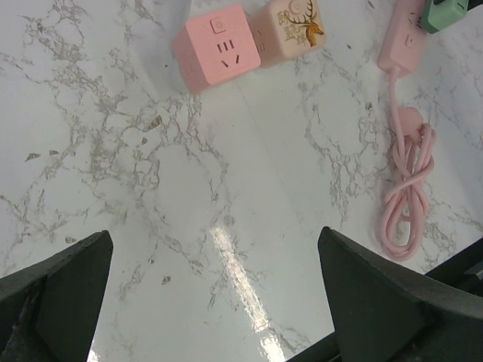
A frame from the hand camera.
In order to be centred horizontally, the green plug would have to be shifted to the left.
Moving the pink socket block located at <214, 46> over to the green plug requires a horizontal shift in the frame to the right.
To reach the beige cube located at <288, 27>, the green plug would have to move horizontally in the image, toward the left.
